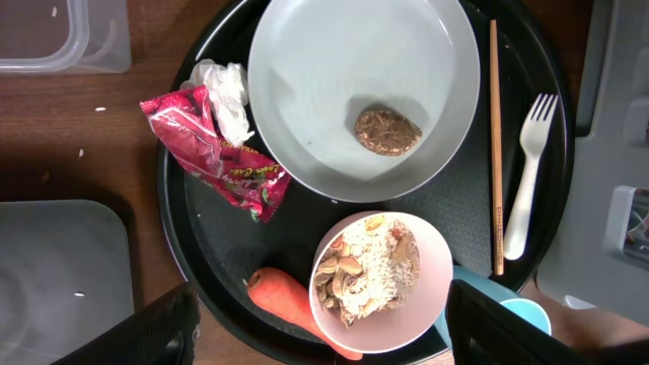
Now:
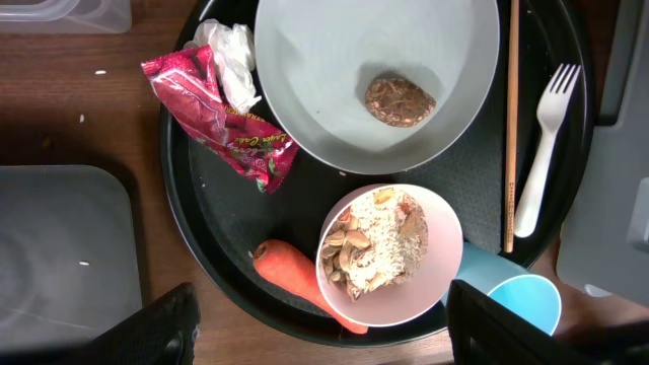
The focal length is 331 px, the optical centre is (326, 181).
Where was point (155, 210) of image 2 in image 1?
[151, 240]
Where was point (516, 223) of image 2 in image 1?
[505, 246]
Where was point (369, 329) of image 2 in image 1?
[363, 355]
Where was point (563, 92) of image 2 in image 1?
[543, 120]
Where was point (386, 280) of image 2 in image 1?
[379, 305]
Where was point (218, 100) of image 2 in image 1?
[213, 135]
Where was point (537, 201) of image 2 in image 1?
[525, 223]
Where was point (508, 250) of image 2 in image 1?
[499, 273]
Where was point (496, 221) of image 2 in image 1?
[486, 244]
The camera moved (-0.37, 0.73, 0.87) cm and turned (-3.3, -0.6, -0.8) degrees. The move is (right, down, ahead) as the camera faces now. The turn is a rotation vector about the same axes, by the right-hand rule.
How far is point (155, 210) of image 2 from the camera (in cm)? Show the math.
Same point in image 1: (151, 240)
Lens distortion: small
With the camera's turn undone = (151, 240) rotated by (3.3, 0.6, 0.8) degrees = (156, 218)
Parallax in y = 218 - 210 = 8 px, too small to triangulate
Depth by eye: about 25.8 cm
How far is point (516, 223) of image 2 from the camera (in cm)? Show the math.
Same point in image 1: (505, 246)
Lens distortion: small
With the camera's turn undone = (505, 246) rotated by (3.3, 0.6, 0.8) degrees = (507, 229)
Parallax in x = 507 - 516 = -9 px, too small to triangulate
Depth by eye: about 31.9 cm
